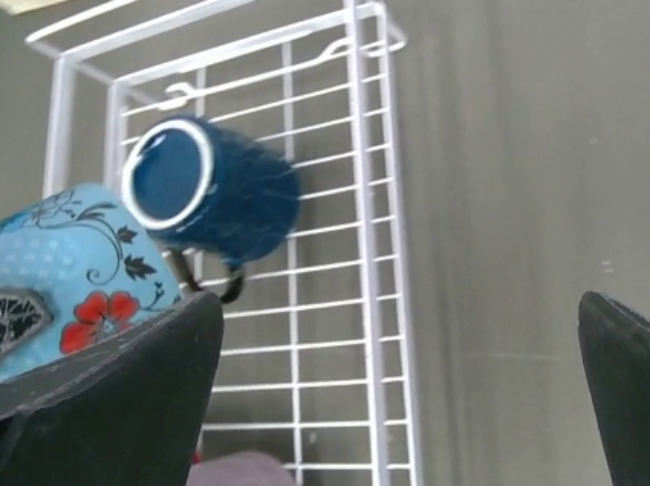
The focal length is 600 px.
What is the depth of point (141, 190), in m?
0.38
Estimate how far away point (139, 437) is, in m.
0.10
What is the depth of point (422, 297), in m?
0.43
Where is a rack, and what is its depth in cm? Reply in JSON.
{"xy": [280, 51], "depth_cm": 51.8}
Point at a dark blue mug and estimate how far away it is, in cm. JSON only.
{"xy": [205, 187], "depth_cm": 36.0}
